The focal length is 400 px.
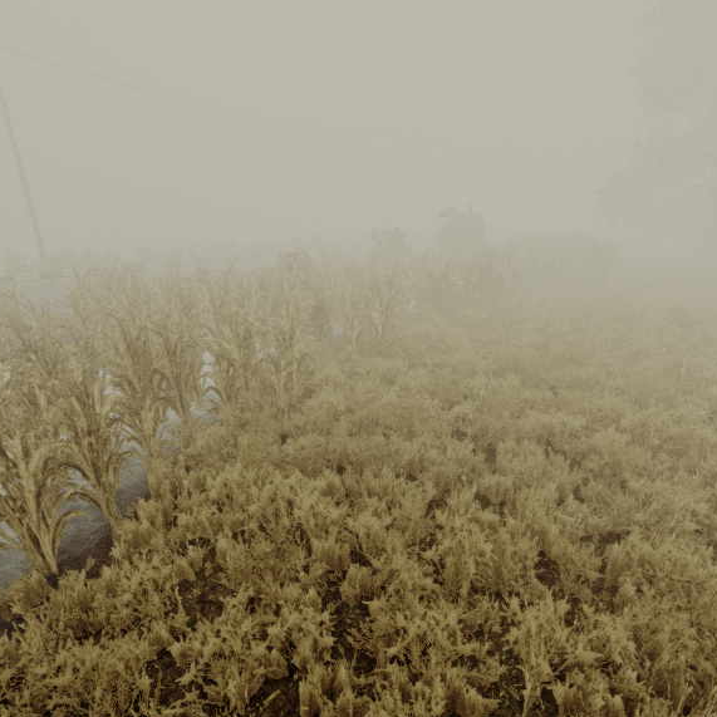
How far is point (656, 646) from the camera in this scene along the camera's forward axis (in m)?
2.92

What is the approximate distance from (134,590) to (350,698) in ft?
6.62

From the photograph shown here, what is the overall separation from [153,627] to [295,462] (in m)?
2.50

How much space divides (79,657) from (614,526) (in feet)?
16.0

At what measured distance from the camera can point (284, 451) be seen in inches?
211

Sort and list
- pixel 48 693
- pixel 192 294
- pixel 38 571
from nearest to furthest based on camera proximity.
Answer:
pixel 48 693 → pixel 38 571 → pixel 192 294

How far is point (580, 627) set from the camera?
334cm

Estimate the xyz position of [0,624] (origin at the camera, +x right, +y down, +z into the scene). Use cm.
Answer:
(-310, 231, 335)

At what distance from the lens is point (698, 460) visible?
17.8ft

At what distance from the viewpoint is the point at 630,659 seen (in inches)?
113

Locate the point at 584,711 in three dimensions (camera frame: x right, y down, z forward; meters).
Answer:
(1.47, 2.30, 2.69)

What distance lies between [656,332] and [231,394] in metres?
9.67

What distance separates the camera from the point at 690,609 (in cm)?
310

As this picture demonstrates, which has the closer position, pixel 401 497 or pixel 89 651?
pixel 89 651

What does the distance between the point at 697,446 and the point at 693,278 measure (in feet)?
51.5

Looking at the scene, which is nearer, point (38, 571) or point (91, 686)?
point (91, 686)

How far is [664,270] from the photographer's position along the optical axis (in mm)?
19825

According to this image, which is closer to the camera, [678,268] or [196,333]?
[196,333]

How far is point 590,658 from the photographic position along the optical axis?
2.67 meters

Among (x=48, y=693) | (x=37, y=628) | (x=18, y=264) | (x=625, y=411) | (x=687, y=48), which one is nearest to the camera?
(x=48, y=693)

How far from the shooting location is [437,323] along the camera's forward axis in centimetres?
1136

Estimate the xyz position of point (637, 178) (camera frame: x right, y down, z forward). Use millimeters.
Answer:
(17196, -11115, 25639)
